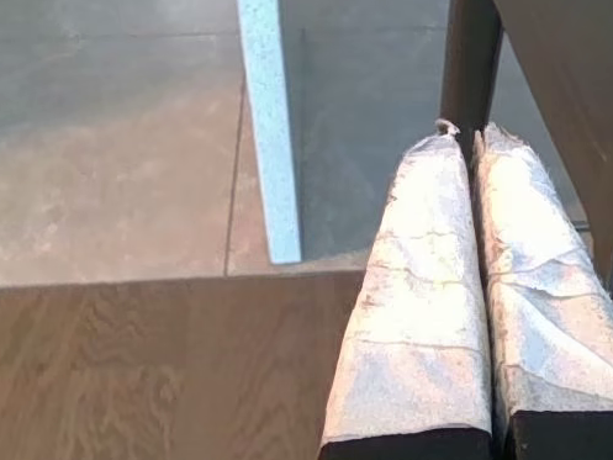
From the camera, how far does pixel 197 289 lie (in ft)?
3.495

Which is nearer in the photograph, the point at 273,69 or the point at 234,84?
the point at 273,69

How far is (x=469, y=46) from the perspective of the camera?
0.686 m

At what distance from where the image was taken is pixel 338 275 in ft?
3.505

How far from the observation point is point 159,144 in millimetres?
1285

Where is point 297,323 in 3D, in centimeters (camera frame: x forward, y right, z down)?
(101.6, -0.9, 11.5)

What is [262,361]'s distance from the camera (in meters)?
0.977

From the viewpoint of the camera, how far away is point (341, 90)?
1365mm

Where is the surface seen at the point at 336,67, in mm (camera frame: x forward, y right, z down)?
(1415, 54, -286)

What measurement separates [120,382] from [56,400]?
0.235 feet

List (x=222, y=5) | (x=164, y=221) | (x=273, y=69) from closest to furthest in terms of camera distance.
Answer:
1. (x=273, y=69)
2. (x=164, y=221)
3. (x=222, y=5)

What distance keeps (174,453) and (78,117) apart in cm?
65.2

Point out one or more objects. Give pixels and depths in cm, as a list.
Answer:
- white end panel (257, 56): 84.7 cm

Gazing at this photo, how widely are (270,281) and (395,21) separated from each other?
2.233ft

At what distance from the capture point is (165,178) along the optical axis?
122.4cm

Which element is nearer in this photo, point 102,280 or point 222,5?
point 102,280

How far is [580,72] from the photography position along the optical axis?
0.385 meters

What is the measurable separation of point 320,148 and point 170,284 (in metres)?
0.334
